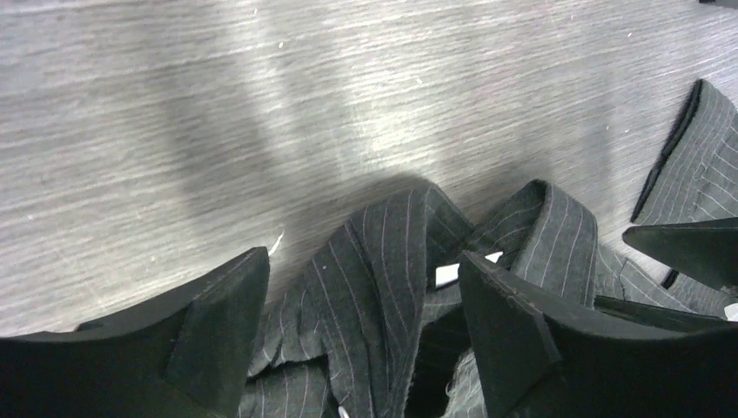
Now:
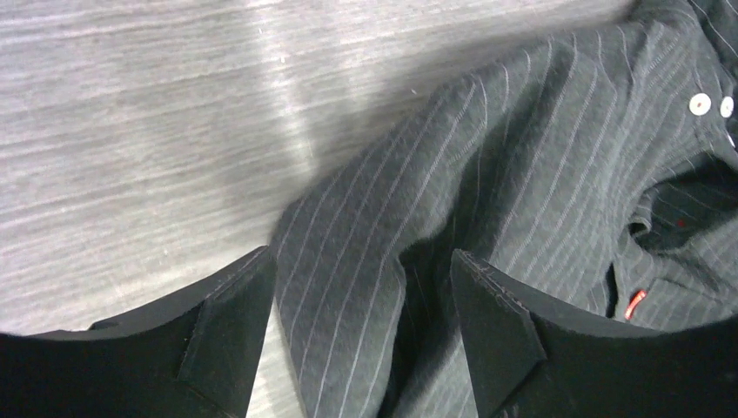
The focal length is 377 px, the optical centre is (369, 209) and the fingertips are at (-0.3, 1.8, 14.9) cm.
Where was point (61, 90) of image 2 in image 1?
[20, 77]
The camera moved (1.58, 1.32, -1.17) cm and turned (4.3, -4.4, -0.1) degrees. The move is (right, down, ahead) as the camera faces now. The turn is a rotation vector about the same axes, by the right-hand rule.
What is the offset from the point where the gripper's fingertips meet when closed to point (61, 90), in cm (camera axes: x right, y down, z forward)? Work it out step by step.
Match in image 1: (20, 77)
Lens distortion: small
With the camera's turn undone = (20, 77) rotated by (-4.3, 4.4, 0.1) degrees = (77, 115)
Parallax in y = 115 - 90 = 25 px
Pixels from centre = 115 - 209 = -94 px
Depth = (focal length * move down - pixels from centre * move ahead) / parallax = (377 * 1.32 - (-94) * (-1.17)) / 25 = (497.64 - 109.98) / 25 = 387.66 / 25 = 15.5 cm
Right of the camera ≈ -12.8 cm
Down from the camera ≈ -5.0 cm
From the fingertips = (right, down, depth) - fingertips = (-12.8, -5.0, 15.5) - (-0.3, 1.8, 14.9) = (-12.5, -6.8, 0.6) cm
Between the fingers? no
